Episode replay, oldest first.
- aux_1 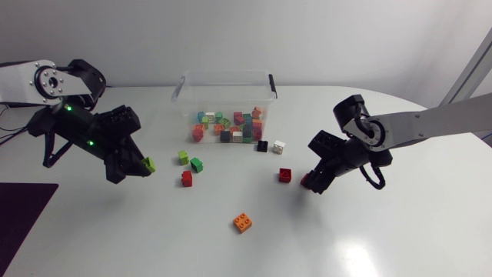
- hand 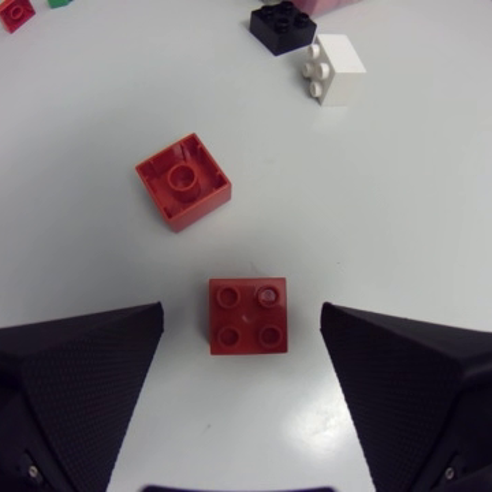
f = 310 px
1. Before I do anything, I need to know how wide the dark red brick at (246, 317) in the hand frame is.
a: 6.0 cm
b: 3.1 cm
b
